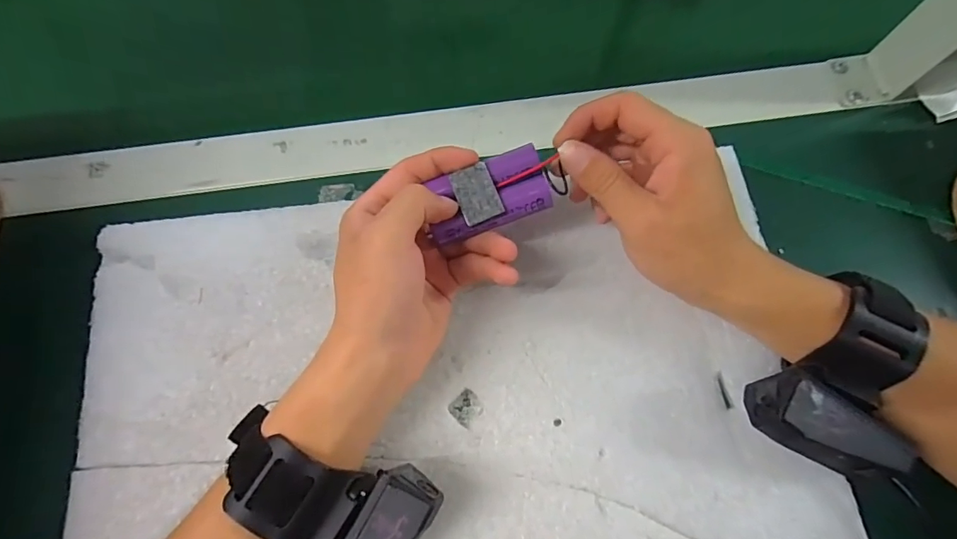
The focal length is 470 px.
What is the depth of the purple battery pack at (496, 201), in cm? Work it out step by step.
Opposite edges: (429, 230), (550, 183)
True size ≈ 6.9 cm
Size in the image = √((550 - 429)² + (230 - 183)²) = 130 px
Depth = focal length × true size / size in the image = 470 × 6.9 / 130 = 24.9 cm
